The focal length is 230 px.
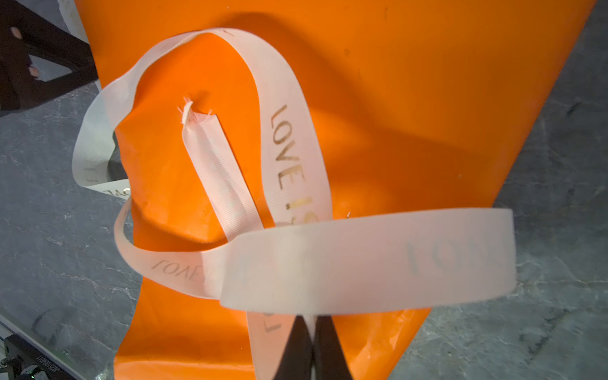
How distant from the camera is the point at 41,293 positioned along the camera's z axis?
0.328 m

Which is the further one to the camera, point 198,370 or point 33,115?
point 33,115

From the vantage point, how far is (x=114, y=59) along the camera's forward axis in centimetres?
14.8

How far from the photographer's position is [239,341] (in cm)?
14.4

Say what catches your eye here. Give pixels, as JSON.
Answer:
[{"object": "cream ribbon", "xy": [372, 261]}]

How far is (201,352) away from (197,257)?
0.055 meters

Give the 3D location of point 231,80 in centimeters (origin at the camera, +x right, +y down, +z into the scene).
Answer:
(-3.7, -5.3, 11.9)

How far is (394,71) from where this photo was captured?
93 millimetres

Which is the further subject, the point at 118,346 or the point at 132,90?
the point at 118,346

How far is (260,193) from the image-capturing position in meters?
0.124

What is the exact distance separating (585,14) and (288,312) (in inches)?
5.42

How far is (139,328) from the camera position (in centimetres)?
16.3

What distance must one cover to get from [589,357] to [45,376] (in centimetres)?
55.3

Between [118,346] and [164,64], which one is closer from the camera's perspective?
[164,64]

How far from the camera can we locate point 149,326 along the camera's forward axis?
16.1 centimetres

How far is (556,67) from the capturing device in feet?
0.259

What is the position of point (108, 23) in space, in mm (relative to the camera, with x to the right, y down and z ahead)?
(-120, -96, 144)

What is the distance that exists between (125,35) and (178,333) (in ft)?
0.572
